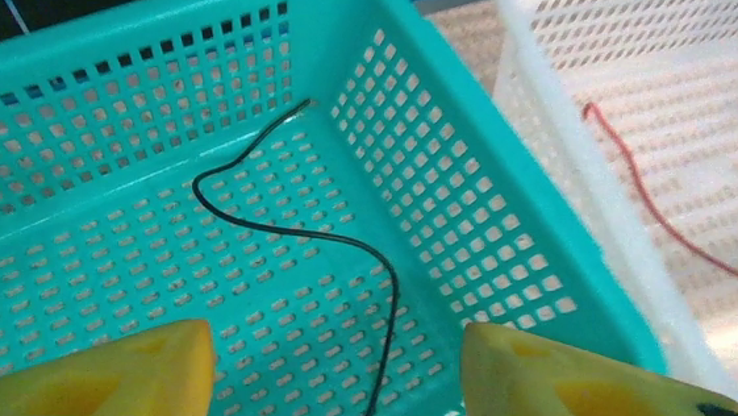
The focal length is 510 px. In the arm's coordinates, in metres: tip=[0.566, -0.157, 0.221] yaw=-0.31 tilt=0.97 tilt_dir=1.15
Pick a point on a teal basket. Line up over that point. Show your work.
Teal basket: pixel (61, 237)
Spot straight below the gripper: (276, 404)
Offset right in the image ≈ -0.126 m
Offset up in the image ≈ 0.082 m
Image right, in the arm's axes = (cos(yaw), sin(yaw)) = (cos(-0.31), sin(-0.31)) = (0.952, -0.305)
Image up, in the arm's axes = (-sin(yaw), cos(yaw)) = (0.305, 0.952)
Move = offset right × image right + offset up × image up = -0.126 × (0.952, -0.305) + 0.082 × (0.305, 0.952) = (-0.095, 0.116) m
Goal = tip + move = (0.566, -0.157) + (-0.095, 0.116) = (0.471, -0.041) m
Distance to move = √((-0.095)² + 0.116²) = 0.150 m
Lined up before the move (within 0.02 m)? 0.150 ≥ 0.02, so no
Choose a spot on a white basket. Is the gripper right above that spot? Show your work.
White basket: pixel (628, 24)
Spot straight below the gripper: (276, 404)
Offset right in the image ≈ 0.230 m
Offset up in the image ≈ 0.244 m
Image right, in the arm's axes = (cos(yaw), sin(yaw)) = (cos(-0.31), sin(-0.31)) = (0.952, -0.305)
Image up, in the arm's axes = (-sin(yaw), cos(yaw)) = (0.305, 0.952)
Move = offset right × image right + offset up × image up = 0.230 × (0.952, -0.305) + 0.244 × (0.305, 0.952) = (0.293, 0.162) m
Goal = tip + move = (0.566, -0.157) + (0.293, 0.162) = (0.859, 0.005) m
Distance to move = √(0.293² + 0.162²) = 0.335 m
Lined up (within 0.02 m)? 0.335 ≥ 0.02, so no
